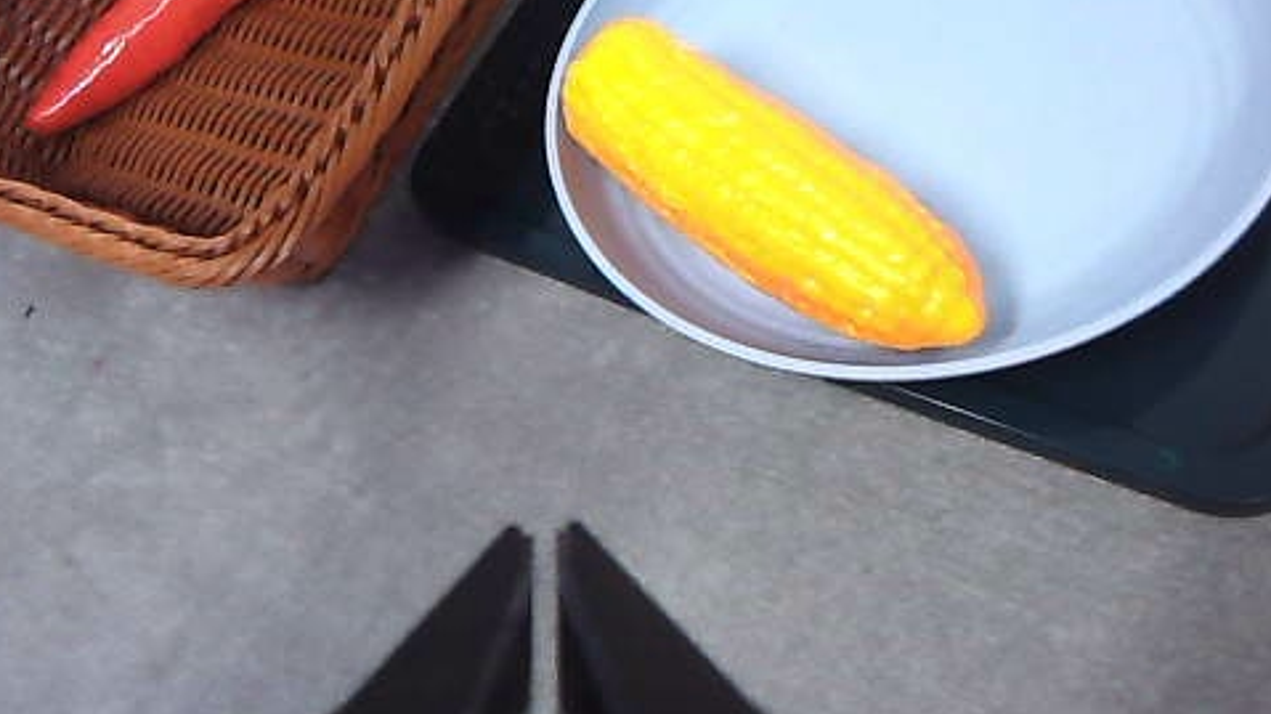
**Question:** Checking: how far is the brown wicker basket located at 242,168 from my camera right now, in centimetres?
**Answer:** 41.3 cm

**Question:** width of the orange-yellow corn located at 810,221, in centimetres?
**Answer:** 4.1 cm

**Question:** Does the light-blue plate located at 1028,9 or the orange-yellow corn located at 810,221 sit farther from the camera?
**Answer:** the light-blue plate

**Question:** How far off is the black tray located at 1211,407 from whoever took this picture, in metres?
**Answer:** 0.284 m

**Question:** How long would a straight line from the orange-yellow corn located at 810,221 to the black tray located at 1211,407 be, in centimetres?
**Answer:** 10.3 cm

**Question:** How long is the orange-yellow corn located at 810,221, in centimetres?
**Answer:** 13.2 cm

